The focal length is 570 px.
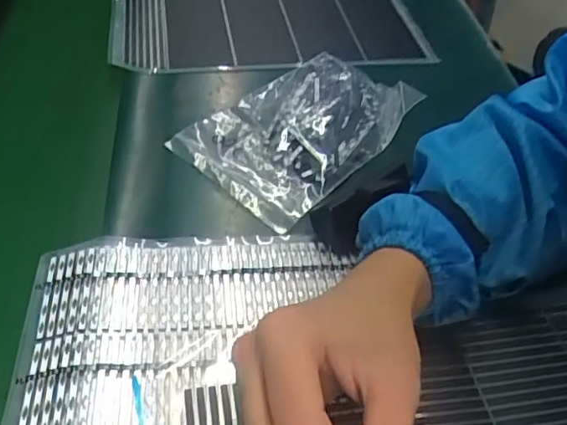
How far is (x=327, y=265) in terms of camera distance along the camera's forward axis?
0.372m

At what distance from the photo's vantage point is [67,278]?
13.75 inches

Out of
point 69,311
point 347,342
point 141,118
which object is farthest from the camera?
point 141,118

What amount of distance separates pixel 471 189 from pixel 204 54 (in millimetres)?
685

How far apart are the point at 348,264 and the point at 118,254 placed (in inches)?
5.86

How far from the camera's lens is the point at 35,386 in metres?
0.303

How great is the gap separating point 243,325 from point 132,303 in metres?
0.069

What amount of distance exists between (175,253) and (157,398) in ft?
0.323

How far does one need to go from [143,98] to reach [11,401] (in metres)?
0.266

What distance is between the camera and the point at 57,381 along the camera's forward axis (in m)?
0.302

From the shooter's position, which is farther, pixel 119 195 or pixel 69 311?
pixel 119 195

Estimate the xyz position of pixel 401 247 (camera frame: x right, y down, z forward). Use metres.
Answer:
(0.064, 0.019, 0.313)

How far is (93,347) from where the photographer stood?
31.6 cm

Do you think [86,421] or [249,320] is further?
[249,320]

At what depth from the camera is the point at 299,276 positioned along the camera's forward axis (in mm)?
364

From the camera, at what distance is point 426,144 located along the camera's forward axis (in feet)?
1.285

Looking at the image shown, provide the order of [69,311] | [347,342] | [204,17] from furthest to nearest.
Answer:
[204,17]
[69,311]
[347,342]

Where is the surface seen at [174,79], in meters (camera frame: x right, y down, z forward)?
(-0.097, -0.118, 0.504)

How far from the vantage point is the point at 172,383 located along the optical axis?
0.309 metres

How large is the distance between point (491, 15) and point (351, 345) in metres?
1.358

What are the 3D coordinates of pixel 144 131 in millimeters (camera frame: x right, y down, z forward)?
(-110, -64, 448)

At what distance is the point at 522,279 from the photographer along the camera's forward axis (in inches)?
13.51

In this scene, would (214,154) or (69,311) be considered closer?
(69,311)
